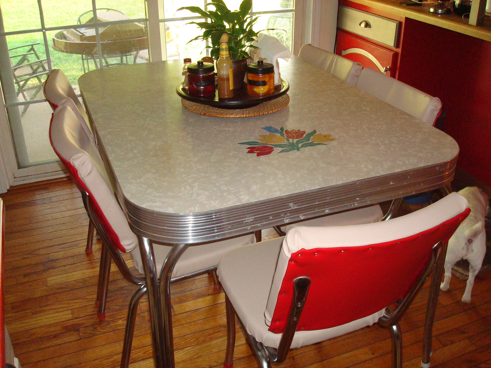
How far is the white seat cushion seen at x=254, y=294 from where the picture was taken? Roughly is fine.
1.7 m.
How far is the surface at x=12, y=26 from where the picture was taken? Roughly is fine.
2.8 m.
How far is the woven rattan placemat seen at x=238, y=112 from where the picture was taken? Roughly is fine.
2.0 m.
